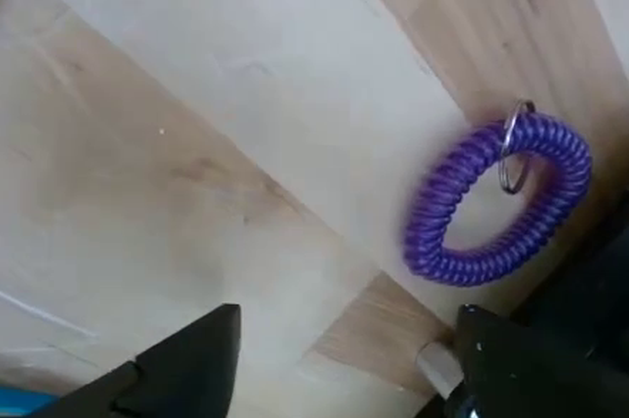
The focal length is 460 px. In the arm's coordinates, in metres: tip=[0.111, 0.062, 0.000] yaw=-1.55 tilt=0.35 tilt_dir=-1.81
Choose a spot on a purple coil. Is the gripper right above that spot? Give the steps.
Purple coil: at (470, 268)
Where the gripper would land: (324, 287)
Error right in the image ≈ 0.042 m
Error up in the image ≈ 0.001 m
Image right, in the arm's axes = (cos(yaw), sin(yaw)) = (cos(-1.55), sin(-1.55)) = (0.021, -1.000)
Image up, in the arm's axes = (-sin(yaw), cos(yaw)) = (1.000, 0.021)
Move = error right * image right + error up * image up = 0.042 * (0.021, -1.000) + 0.001 * (1.000, 0.021) = (0.002, -0.042) m
Target = tip + move = (0.111, 0.062) + (0.002, -0.042) = (0.113, 0.020) m
Length of the move = sqrt(0.002^2 + (-0.042)^2) = 0.042 m
Lined up (within 0.02 m)? 0.042 >= 0.02, so no
